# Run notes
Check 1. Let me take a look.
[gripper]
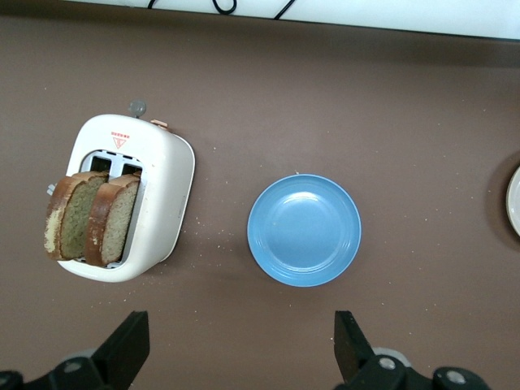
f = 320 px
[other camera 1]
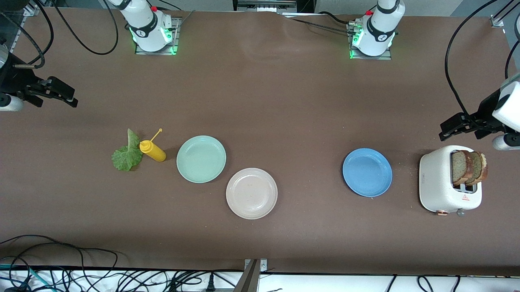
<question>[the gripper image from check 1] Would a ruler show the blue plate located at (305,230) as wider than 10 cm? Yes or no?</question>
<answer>yes</answer>
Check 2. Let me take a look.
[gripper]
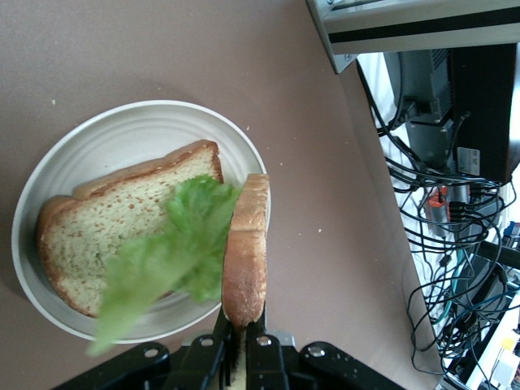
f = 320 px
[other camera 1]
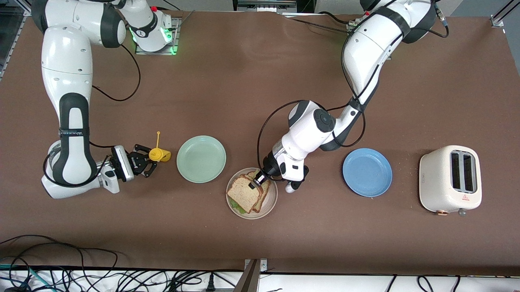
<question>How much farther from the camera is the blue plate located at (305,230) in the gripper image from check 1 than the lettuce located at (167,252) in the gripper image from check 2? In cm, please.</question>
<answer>33.7</answer>
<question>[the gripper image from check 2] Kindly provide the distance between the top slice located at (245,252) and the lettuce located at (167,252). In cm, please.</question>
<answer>10.9</answer>
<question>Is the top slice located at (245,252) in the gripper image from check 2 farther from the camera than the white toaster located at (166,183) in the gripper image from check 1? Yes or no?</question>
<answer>no</answer>
